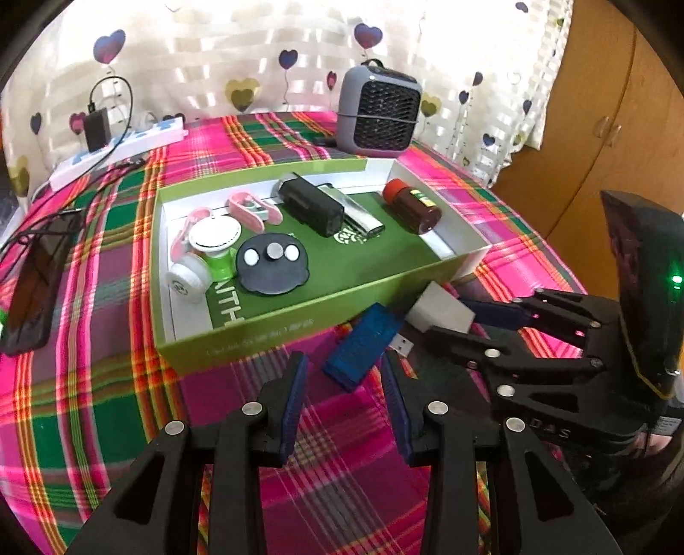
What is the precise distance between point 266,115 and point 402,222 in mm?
377

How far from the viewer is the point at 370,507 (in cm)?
9.7

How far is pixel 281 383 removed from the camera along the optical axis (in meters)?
0.092

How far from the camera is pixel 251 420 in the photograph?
71 millimetres

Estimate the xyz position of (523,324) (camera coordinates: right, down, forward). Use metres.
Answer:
(0.121, 0.023, 0.144)

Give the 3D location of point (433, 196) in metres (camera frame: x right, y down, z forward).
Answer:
(0.088, -0.090, 0.230)

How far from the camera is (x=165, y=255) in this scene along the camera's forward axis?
0.158m

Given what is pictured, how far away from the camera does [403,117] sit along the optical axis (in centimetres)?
29.0

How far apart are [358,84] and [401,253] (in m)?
0.220

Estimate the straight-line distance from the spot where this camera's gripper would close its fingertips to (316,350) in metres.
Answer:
0.022

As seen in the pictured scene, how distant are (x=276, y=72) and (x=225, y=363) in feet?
1.689

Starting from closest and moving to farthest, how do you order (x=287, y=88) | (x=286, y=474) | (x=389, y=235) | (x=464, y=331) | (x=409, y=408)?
(x=409, y=408) < (x=286, y=474) < (x=464, y=331) < (x=389, y=235) < (x=287, y=88)

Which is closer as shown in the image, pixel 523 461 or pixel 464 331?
pixel 523 461

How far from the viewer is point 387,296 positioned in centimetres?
16.0

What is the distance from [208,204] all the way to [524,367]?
25.0 cm

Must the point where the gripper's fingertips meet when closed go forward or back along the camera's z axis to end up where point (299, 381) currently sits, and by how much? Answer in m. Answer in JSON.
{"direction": "back", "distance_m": 0.033}

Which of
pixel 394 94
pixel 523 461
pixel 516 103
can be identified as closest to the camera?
pixel 523 461

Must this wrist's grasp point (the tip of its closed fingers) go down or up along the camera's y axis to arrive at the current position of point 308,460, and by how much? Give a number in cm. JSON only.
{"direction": "down", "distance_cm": 4.9}

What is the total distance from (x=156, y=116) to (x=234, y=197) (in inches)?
14.27

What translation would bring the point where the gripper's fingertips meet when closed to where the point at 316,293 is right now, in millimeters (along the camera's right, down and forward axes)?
(-16, -33, 40)

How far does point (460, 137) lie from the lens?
2.383ft

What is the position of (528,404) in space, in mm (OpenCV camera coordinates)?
(77, 47, 81)

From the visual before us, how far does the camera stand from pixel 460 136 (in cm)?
71.1

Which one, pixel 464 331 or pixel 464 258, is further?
pixel 464 258

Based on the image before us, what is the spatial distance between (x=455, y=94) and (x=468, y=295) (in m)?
0.665

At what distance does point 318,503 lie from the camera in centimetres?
9.5
